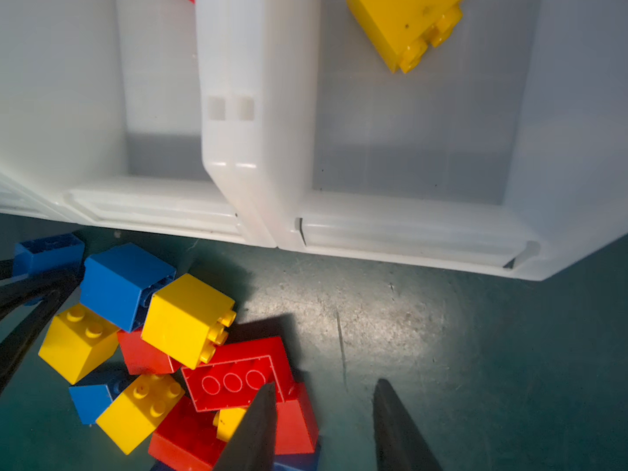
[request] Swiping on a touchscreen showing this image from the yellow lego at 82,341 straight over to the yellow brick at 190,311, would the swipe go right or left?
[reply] right
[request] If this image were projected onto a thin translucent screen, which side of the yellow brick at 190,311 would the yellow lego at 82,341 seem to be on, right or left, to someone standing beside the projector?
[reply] left
